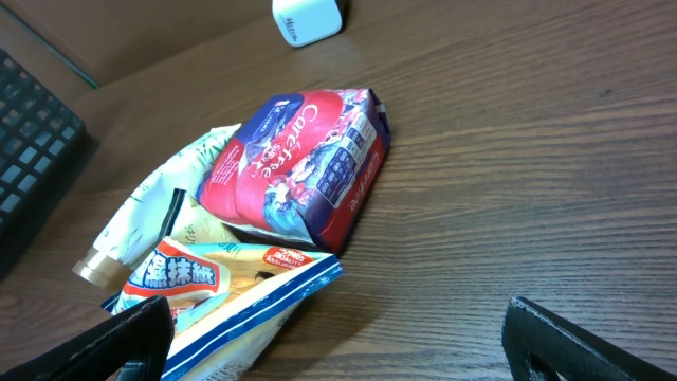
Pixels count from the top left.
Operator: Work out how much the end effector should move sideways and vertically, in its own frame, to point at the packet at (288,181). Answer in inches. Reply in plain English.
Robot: Move 1.3 in to the left and 0.9 in down.
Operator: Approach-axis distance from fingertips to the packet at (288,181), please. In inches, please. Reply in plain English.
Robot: That'd be 5.7 in.
